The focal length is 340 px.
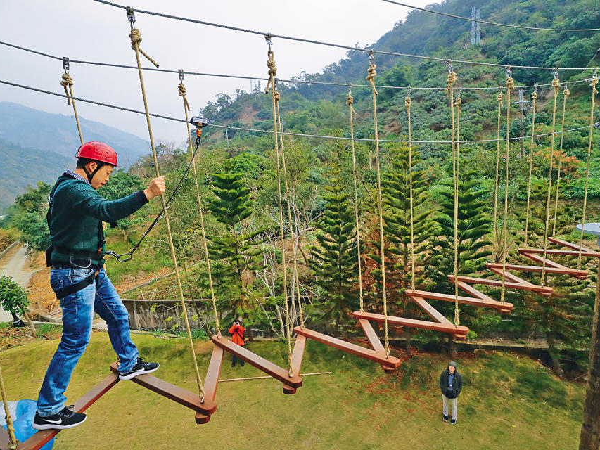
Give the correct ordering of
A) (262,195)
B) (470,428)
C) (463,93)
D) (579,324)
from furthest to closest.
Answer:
(463,93)
(262,195)
(579,324)
(470,428)

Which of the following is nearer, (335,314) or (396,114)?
(335,314)

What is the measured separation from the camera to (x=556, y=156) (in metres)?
14.3

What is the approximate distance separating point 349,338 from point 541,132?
15.7m

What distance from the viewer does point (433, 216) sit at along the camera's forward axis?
589 inches

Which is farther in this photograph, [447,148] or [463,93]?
[463,93]

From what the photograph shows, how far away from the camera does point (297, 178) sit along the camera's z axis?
1089 centimetres

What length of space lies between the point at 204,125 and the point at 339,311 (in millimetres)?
7378

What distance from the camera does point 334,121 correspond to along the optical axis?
120 ft

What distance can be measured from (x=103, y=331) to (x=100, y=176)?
32.2 feet

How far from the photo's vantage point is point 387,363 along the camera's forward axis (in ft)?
7.36

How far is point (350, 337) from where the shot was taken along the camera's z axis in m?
9.76

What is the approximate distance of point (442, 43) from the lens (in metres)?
44.9

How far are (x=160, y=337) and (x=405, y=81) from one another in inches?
1270

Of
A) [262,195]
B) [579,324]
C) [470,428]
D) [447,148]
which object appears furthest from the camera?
[447,148]

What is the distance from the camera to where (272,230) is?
10.9 m

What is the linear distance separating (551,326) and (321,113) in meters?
37.1

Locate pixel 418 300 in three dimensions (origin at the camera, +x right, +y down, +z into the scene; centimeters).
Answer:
(111, 71, 318)

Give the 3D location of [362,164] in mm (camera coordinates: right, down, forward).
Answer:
(2258, -2192, 12180)

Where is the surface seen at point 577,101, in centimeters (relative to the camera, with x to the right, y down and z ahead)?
(1657, -738, 2000)

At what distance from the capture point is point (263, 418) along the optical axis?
6338 mm

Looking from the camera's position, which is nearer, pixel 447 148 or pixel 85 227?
pixel 85 227

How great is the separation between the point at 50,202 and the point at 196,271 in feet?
26.2
